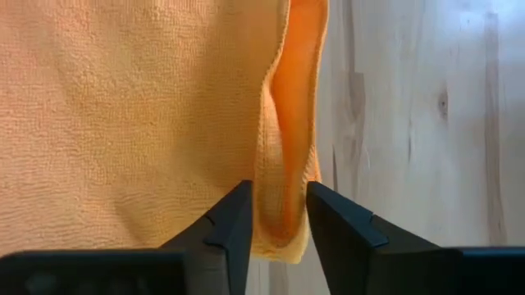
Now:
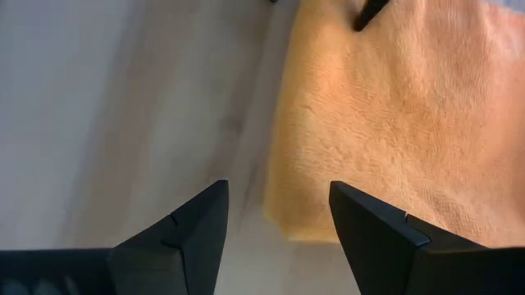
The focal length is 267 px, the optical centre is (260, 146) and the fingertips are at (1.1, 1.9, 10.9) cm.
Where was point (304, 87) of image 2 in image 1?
out of view
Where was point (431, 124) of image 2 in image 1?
[117, 119]
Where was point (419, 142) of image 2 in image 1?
[108, 142]
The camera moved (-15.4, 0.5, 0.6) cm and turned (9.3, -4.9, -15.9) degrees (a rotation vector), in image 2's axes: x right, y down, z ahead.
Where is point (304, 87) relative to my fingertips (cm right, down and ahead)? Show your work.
In image 1: out of view, so can't triangulate
Depth by eye: about 13.6 cm
Right of the camera = (x - centre x) * depth / focal length = (304 - 260) * 13.6 / 267 = 2.2 cm
Down from the camera = (y - centre y) * depth / focal length = (87 - 146) * 13.6 / 267 = -3.0 cm
From the fingertips = (right, down, depth) - fingertips = (2.2, -3.0, 13.6) - (1.1, 1.9, 10.9) = (1.1, -4.9, 2.7) cm
If I closed now, would that point be between the fingertips? no
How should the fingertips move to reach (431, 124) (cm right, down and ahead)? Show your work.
In image 1: (117, 119)
Lens distortion: small
Corrected for the turn = (117, 119) rotated by (-9.3, 4.9, 15.9) degrees = (153, 129)
Disparity in x = 153 - 431 = -278 px
Pixels from centre = 153 - 260 = -107 px
Depth = (focal length * move right - pixels from centre * move ahead) / disparity = (267 * (-15.4) - (-107) * 0.6) / (-278) = (-4111.8 - (-64.2)) / (-278) = -4047.6 / (-278) = 14.6 cm
Right of the camera = (x - centre x) * depth / focal length = (431 - 260) * 14.6 / 267 = 9.4 cm
Down from the camera = (y - centre y) * depth / focal length = (124 - 146) * 14.6 / 267 = -1.2 cm
From the fingertips = (right, down, depth) - fingertips = (9.4, -1.2, 14.6) - (1.1, 1.9, 10.9) = (8.3, -3.1, 3.7) cm
If I closed now, would that point be between the fingertips? no
